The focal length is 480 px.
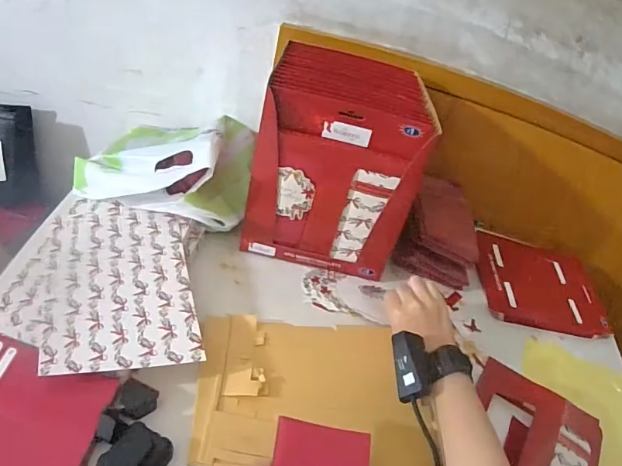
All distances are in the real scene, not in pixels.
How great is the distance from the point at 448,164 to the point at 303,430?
1.903ft

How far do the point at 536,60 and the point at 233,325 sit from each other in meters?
0.615

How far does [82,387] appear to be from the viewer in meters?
0.413

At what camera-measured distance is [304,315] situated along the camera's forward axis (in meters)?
0.574

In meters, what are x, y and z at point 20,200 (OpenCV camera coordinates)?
(-0.587, -0.077, 0.836)

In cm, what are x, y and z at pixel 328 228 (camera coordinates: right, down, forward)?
(2.3, -0.6, 61.4)

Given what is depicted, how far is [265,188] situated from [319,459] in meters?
0.319

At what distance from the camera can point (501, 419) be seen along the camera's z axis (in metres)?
0.498

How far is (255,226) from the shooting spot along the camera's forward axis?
60.9 centimetres

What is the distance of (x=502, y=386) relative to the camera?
1.772 feet

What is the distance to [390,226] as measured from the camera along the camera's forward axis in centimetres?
60.2

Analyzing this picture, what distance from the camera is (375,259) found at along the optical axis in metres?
0.642

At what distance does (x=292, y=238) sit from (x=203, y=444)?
0.302 metres

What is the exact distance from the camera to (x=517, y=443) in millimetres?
463

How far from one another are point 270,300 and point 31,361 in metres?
0.296

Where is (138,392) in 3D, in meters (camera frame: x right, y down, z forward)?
(-0.174, 0.160, 0.437)

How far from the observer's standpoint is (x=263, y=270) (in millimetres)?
630

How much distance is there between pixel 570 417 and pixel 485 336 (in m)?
0.170
